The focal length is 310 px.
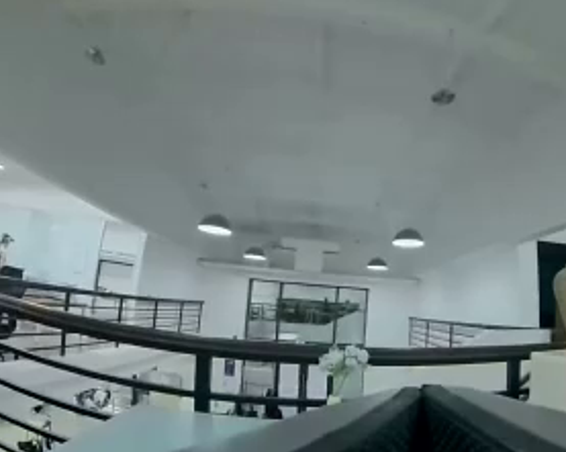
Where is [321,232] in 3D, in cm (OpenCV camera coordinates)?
(78.6, 12.8, 648.5)

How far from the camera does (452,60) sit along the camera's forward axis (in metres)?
2.319

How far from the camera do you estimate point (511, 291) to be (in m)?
3.567

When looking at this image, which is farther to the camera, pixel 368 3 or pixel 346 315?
pixel 346 315

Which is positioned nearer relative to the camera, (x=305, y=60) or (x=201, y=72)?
(x=305, y=60)

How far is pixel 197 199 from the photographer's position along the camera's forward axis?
5896 millimetres

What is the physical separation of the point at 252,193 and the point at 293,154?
4.562ft

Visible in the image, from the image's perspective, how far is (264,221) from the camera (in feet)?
21.334

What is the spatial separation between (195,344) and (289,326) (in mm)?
6348

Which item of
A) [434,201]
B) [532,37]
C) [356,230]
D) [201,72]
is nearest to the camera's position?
[532,37]

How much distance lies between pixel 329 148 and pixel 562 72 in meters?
2.876

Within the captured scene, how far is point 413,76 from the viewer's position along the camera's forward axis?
104.18 inches

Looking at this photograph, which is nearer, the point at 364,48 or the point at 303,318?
the point at 364,48

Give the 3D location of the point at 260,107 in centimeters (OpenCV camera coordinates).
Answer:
(-30.6, -134.8, 359.3)

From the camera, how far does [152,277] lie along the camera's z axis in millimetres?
6187

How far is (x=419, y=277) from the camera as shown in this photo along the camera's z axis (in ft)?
22.551

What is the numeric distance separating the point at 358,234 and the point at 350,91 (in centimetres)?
365.6

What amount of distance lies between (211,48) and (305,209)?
3.279 metres

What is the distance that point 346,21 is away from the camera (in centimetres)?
236.9

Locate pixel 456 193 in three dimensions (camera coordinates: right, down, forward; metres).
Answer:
(2.586, -0.522, 4.152)

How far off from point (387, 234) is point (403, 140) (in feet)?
9.323

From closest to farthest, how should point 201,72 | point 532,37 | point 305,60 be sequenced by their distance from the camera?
1. point 532,37
2. point 305,60
3. point 201,72

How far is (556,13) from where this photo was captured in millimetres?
1486
